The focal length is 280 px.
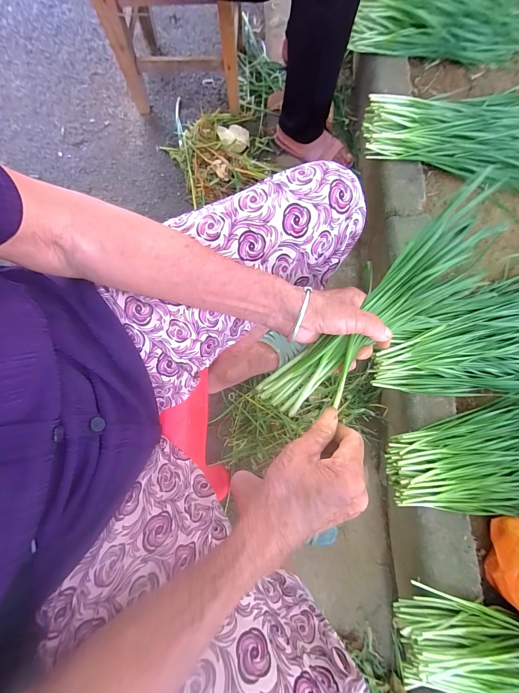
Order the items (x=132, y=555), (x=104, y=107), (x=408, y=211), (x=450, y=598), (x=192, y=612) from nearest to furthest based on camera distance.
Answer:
(x=192, y=612) < (x=132, y=555) < (x=450, y=598) < (x=408, y=211) < (x=104, y=107)

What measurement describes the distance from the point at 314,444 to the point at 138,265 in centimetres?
22.3

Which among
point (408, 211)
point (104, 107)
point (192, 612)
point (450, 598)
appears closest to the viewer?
point (192, 612)

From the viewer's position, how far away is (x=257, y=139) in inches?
30.45

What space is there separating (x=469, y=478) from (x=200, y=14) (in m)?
1.286

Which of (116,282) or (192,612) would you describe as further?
(116,282)

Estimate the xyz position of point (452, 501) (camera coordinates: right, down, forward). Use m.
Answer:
(0.317, 0.255, 0.464)

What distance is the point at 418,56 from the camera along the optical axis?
2.159 ft

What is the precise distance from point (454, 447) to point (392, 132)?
62.9cm

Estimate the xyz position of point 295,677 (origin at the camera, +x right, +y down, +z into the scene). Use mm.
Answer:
(30, 270, 231)

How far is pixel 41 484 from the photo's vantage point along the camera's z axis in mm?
202

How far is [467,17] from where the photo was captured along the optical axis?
0.639 meters

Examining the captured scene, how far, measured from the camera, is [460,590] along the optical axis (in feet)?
1.533

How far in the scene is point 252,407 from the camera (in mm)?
658

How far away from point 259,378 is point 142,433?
408 mm

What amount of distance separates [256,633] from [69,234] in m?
0.380

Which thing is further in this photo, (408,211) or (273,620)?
(408,211)

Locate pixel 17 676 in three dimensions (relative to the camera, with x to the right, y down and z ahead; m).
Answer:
(-0.179, 0.244, 0.209)

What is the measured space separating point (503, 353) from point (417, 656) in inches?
19.82

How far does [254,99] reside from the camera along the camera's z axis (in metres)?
0.793

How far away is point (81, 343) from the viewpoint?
0.259 m

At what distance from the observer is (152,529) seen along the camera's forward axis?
0.270 m

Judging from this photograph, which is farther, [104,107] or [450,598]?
[104,107]
